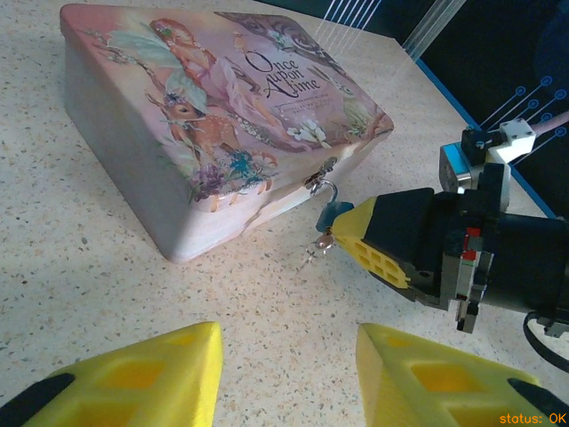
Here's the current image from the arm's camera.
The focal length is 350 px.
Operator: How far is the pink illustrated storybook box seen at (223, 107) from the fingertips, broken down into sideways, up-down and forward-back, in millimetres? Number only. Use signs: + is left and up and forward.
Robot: 47, 29, 181
